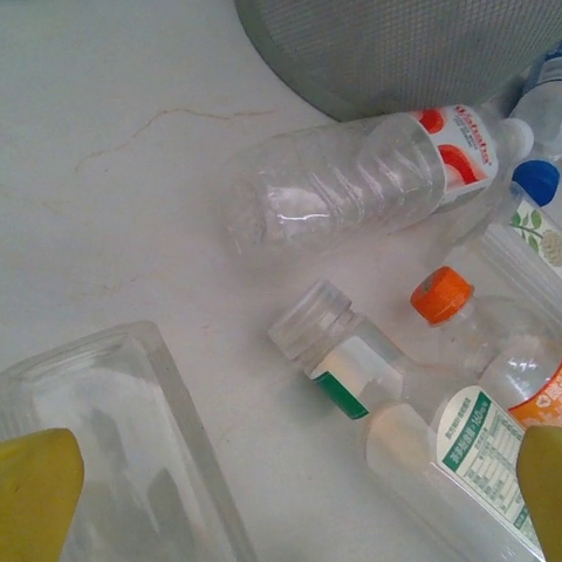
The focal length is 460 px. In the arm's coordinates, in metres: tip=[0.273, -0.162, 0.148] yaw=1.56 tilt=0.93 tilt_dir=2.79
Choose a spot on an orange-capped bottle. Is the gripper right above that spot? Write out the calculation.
Orange-capped bottle: at (439, 295)
Spot straight below the gripper: (180, 466)
Offset right in the image ≈ 0.119 m
Offset up in the image ≈ 0.082 m
Image right, in the arm's axes = (cos(yaw), sin(yaw)) = (cos(1.56), sin(1.56)) = (0.011, 1.000)
Image up, in the arm's axes = (-sin(yaw), cos(yaw)) = (-1.000, 0.011)
Move = offset right × image right + offset up × image up = 0.119 × (0.011, 1.000) + 0.082 × (-1.000, 0.011) = (-0.081, 0.120) m
New position = tip + move = (0.273, -0.162) + (-0.081, 0.120) = (0.192, -0.042) m
Distance to move = √((-0.081)² + 0.120²) = 0.145 m
Lined up (within 0.02 m)? 0.145 ≥ 0.02, so no
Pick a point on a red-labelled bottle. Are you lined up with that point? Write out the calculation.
Red-labelled bottle: at (361, 175)
Spot straight below the gripper: (180, 466)
Offset right in the image ≈ 0.063 m
Offset up in the image ≈ 0.129 m
Image right, in the arm's axes = (cos(yaw), sin(yaw)) = (cos(1.56), sin(1.56)) = (0.011, 1.000)
Image up, in the arm's axes = (-sin(yaw), cos(yaw)) = (-1.000, 0.011)
Move = offset right × image right + offset up × image up = 0.063 × (0.011, 1.000) + 0.129 × (-1.000, 0.011) = (-0.128, 0.064) m
New position = tip + move = (0.273, -0.162) + (-0.128, 0.064) = (0.145, -0.098) m
Distance to move = √((-0.128)² + 0.064²) = 0.143 m
Lined up (within 0.02 m)? 0.143 ≥ 0.02, so no
